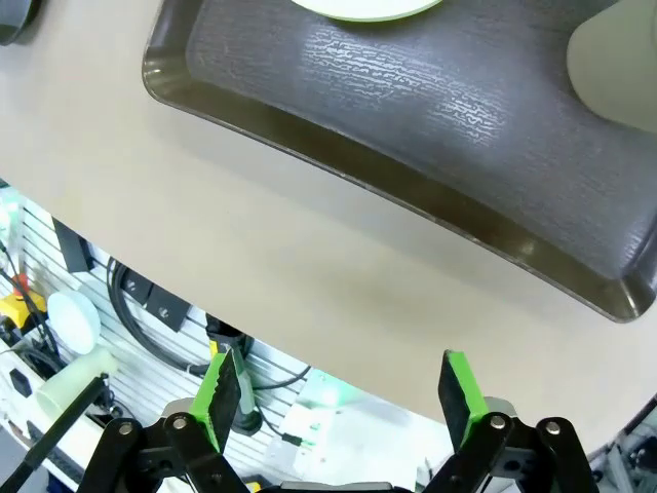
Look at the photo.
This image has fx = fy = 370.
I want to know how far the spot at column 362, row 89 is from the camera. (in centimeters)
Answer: Approximately 20.6 cm
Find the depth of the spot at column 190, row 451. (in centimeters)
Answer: Approximately 7.8 cm
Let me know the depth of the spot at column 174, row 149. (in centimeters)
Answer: Approximately 24.7 cm
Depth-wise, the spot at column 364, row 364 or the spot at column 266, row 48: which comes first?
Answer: The spot at column 266, row 48
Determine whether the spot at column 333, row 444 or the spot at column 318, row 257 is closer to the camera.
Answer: The spot at column 318, row 257
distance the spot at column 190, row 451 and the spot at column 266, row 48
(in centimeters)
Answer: Approximately 21.9 cm
